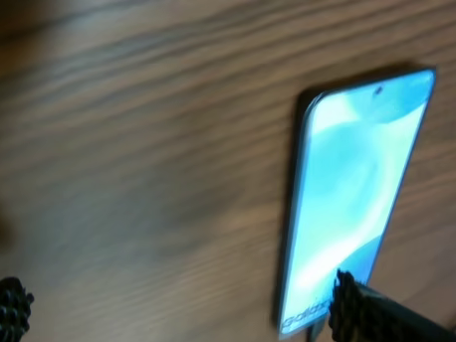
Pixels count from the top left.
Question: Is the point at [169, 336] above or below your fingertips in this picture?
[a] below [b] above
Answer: [a]

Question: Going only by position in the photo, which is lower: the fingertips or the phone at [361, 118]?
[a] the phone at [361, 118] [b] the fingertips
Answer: [b]

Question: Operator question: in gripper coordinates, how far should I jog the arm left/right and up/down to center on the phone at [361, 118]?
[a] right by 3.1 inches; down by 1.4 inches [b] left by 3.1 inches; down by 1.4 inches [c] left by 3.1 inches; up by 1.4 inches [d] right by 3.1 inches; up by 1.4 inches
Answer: [d]

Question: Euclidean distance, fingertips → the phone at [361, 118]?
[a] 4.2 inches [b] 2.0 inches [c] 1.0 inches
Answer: [a]

